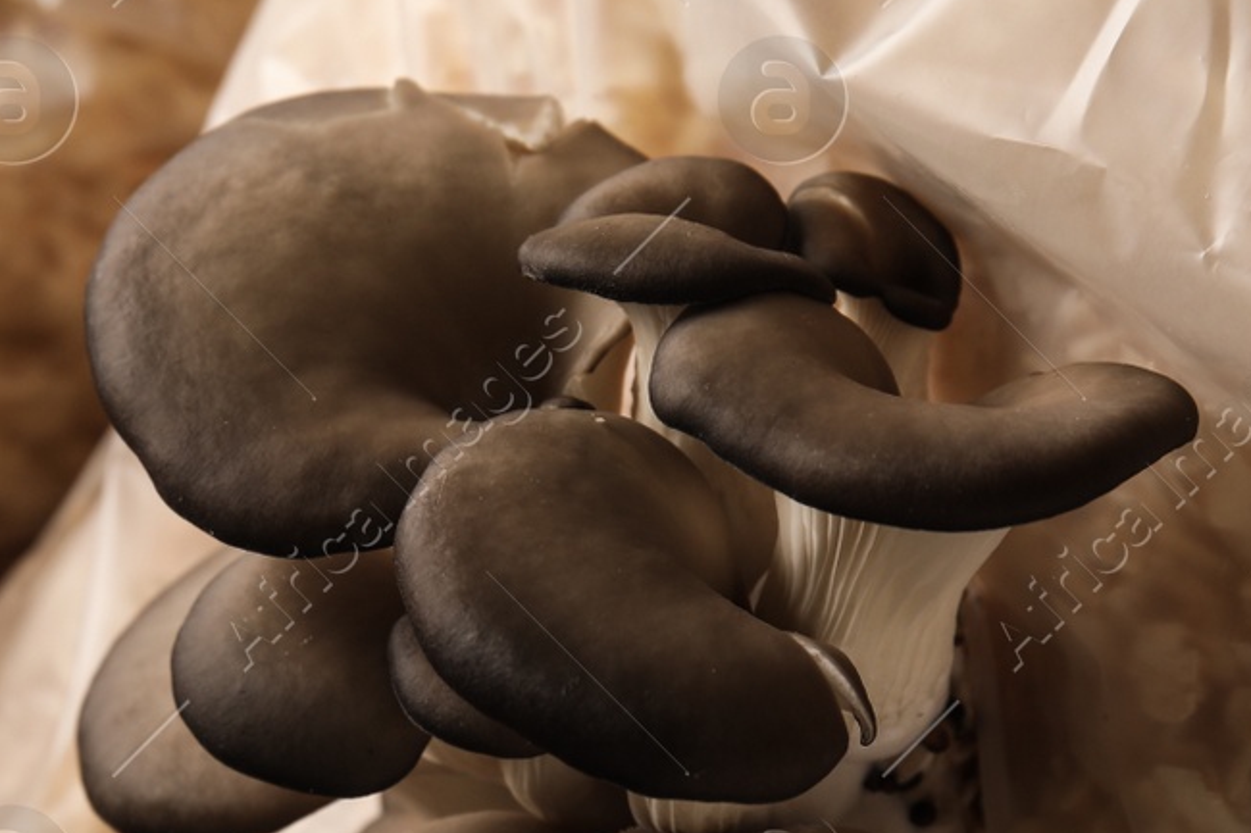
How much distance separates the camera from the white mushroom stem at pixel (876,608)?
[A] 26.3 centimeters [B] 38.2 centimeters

B

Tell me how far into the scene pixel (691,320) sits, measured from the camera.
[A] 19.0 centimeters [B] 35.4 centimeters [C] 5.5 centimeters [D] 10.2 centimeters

B

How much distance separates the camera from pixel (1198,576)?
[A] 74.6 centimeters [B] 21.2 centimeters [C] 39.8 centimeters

C

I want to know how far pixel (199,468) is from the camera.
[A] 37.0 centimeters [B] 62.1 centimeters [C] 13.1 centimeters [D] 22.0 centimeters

A

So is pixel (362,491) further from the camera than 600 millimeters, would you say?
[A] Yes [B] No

B

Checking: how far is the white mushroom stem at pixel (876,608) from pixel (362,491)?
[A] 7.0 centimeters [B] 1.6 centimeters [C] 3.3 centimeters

A

